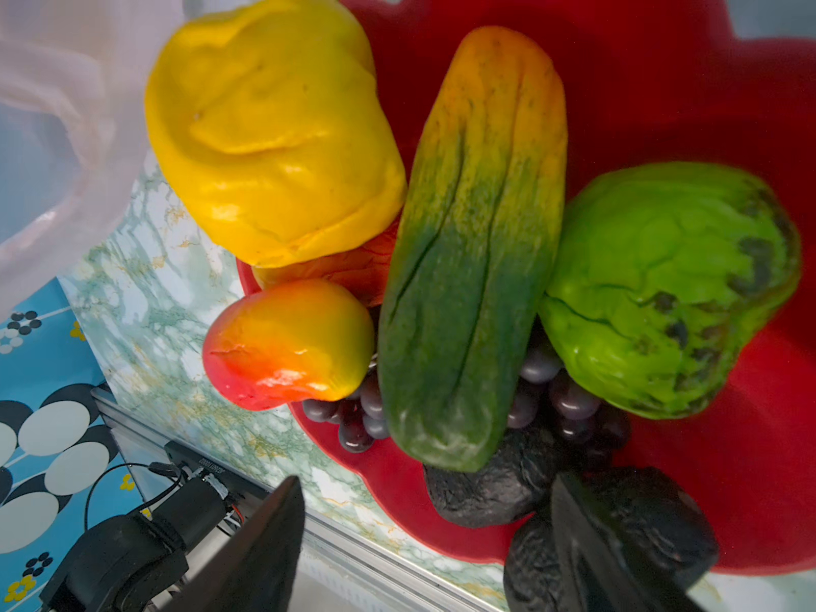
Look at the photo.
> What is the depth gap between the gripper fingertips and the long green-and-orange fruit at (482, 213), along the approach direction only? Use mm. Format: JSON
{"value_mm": 28}
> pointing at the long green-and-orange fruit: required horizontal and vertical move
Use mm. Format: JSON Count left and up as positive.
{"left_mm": -16, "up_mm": 66}
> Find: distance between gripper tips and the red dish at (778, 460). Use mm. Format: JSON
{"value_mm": 122}
